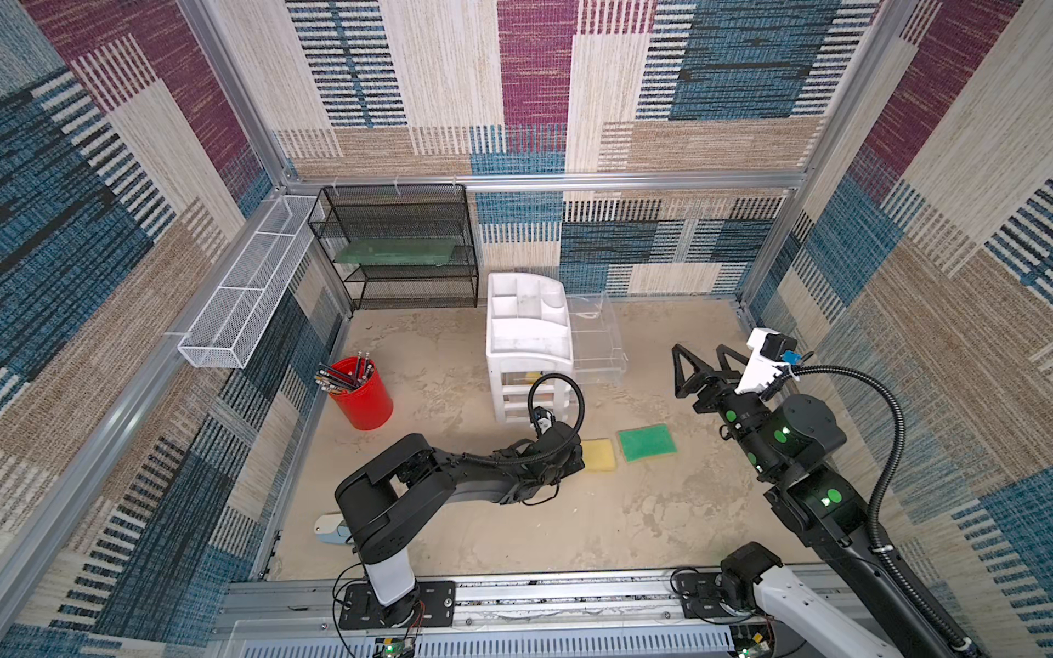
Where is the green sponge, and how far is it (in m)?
(643, 442), 0.930 m
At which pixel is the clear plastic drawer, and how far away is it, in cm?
(599, 357), 93.4 cm
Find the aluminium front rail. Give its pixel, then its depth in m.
(641, 611), 0.746 m
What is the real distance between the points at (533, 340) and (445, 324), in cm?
39.9
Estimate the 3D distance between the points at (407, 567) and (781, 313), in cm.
106.5
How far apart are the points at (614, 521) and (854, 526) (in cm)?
45.3
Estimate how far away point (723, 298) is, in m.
1.260
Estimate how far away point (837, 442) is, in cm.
45.2
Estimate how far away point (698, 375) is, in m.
0.564
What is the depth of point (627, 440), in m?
0.940
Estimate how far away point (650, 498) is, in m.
0.870
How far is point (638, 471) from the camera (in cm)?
91.0
